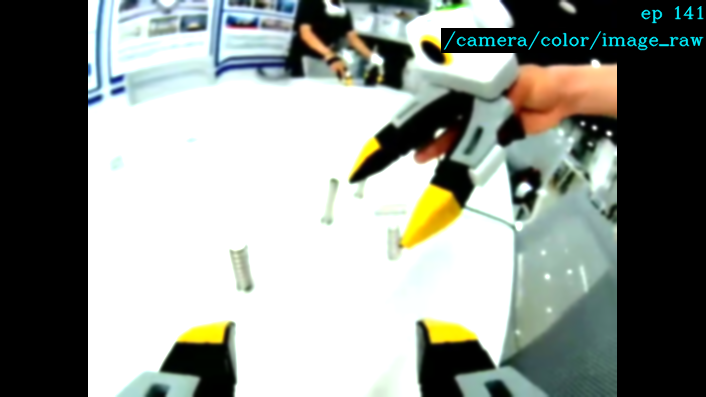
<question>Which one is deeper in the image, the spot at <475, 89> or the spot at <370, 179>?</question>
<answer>The spot at <370, 179>.</answer>
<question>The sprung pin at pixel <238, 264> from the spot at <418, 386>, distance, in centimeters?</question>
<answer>17.6cm.</answer>
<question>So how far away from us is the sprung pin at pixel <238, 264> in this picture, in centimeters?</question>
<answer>15.6cm.</answer>
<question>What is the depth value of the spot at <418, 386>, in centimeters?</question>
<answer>14.1cm.</answer>
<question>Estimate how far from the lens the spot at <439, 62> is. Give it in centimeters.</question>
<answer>14.7cm.</answer>
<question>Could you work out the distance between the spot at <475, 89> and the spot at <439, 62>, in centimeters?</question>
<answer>3.2cm.</answer>
